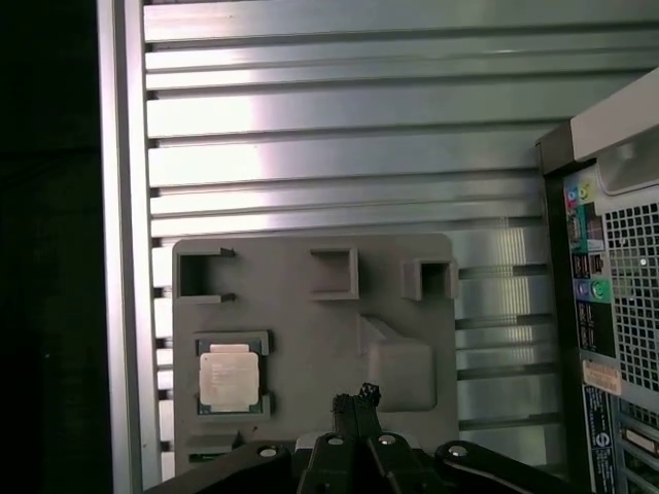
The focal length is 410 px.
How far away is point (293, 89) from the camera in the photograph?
0.331 m

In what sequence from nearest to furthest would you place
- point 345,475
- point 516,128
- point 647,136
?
point 345,475
point 647,136
point 516,128

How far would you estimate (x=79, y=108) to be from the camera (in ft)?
3.827

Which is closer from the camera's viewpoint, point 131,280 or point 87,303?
point 131,280

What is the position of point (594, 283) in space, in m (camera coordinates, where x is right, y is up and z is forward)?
(0.188, -0.022, 0.286)

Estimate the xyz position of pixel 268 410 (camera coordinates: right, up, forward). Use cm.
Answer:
(-4.4, -11.6, 29.9)

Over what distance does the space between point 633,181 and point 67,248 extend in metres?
1.300

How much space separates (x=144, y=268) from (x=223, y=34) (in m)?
0.200

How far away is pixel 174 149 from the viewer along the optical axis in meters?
0.327

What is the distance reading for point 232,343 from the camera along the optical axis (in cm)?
30.3

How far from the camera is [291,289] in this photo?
317 millimetres

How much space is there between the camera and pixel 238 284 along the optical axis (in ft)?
1.040

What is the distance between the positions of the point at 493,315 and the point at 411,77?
0.204 metres

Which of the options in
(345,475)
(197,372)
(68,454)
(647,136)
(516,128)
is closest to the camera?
(345,475)

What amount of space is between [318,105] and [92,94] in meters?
1.129

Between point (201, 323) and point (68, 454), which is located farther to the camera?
point (68, 454)

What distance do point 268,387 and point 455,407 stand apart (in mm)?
146

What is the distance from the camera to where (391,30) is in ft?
1.093

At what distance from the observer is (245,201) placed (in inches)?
12.86

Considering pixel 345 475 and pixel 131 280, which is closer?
pixel 345 475

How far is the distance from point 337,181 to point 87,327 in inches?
43.26

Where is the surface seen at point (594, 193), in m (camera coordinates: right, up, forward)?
(0.184, 0.040, 0.279)

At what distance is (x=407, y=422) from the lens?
0.314 metres
